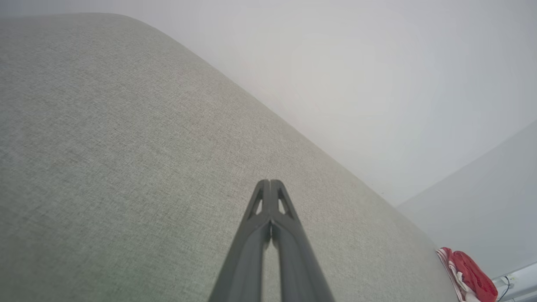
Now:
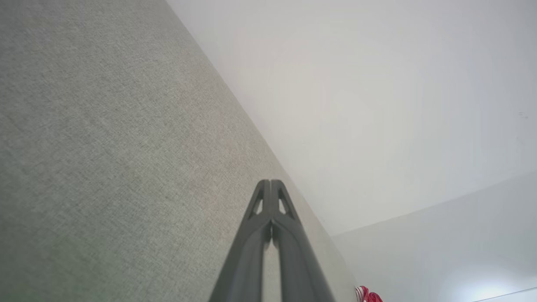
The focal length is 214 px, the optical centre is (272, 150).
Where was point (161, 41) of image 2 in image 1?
[185, 75]
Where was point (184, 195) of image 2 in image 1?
[241, 190]
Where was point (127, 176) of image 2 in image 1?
[194, 185]
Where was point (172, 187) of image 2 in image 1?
[230, 186]
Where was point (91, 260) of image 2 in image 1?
[188, 251]
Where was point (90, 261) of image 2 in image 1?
[187, 252]
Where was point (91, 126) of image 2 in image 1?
[158, 155]
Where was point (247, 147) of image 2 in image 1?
[282, 140]
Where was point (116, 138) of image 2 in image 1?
[178, 159]
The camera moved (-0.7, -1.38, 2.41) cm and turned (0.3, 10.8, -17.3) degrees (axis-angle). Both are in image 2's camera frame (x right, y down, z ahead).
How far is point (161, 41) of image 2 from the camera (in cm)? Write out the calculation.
Same point in image 1: (185, 75)
Lens distortion: small
Without the rotation = (185, 75) rotated by (-0.3, -10.8, 17.3) degrees = (164, 39)
Parallax in x = 164 − 161 = 3 px, too small to triangulate
Depth by eye ≈ 26.5 cm
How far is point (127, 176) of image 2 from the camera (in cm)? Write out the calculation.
Same point in image 1: (194, 185)
Lens distortion: small
Without the rotation = (194, 185) rotated by (-0.3, -10.8, 17.3) degrees = (137, 156)
Parallax in y = 156 − 176 = -20 px
Pixels from centre = 156 − 150 = 6 px
Depth = (focal length × move down − pixels from centre × move ahead) ÷ parallax = (214 × (-1.38) − 6 × 2.41) ÷ (-20) = (-295.32 − 14.46) ÷ (-20) = -309.78 ÷ (-20) = 15.5 cm
